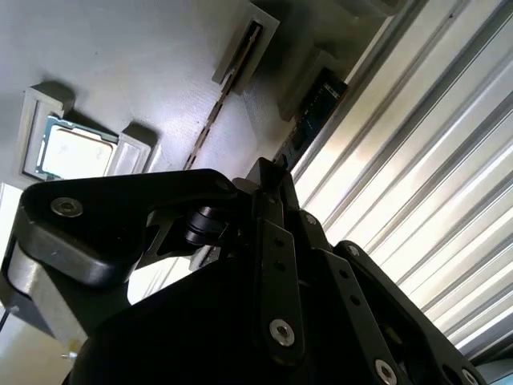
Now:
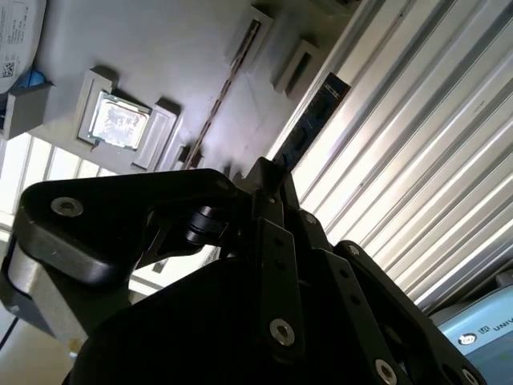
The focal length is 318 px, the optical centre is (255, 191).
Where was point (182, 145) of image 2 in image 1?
hidden
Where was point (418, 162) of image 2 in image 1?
[457, 202]
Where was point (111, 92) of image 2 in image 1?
[63, 116]
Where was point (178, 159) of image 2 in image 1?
hidden
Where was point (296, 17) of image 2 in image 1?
[311, 19]
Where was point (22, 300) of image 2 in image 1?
on the gripper
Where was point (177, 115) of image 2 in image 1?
[152, 146]
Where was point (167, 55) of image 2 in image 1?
[138, 68]
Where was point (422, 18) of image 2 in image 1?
[478, 21]
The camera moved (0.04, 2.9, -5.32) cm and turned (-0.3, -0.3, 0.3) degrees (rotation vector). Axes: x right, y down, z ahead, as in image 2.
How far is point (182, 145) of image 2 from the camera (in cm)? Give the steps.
Match in image 1: hidden, so can't triangulate
Depth by eye ≈ 24.4 cm
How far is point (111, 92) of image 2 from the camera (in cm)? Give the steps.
Match in image 1: (63, 116)
Lens distortion: small
Corrected for the turn = (63, 116) rotated by (0.3, 0.3, -0.3) degrees = (65, 115)
Shift in x = 65 - 111 = -46 px
Pixels from centre = 65 - 255 = -190 px
Depth = (focal length × move right - pixels from centre × move ahead) / shift = (318 × 0.04 - (-190) × (-5.32)) / (-46) = (12.72 - 1010.8) / (-46) = -998.08 / (-46) = 21.7 cm
